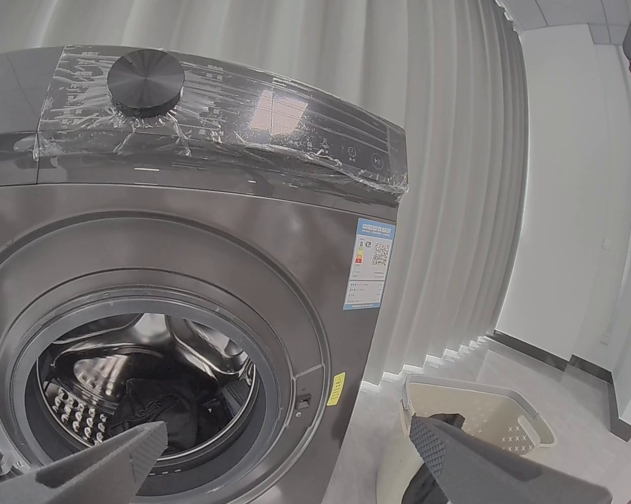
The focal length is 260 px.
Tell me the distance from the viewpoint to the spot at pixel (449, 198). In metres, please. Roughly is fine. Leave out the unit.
1.19
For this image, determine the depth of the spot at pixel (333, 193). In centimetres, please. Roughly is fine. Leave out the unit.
27
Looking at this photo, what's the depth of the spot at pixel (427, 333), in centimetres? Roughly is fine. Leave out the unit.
131
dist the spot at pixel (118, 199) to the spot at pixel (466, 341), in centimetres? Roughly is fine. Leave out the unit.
209
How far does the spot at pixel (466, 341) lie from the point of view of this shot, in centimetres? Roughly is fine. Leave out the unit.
170
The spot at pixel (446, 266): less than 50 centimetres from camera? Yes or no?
No.
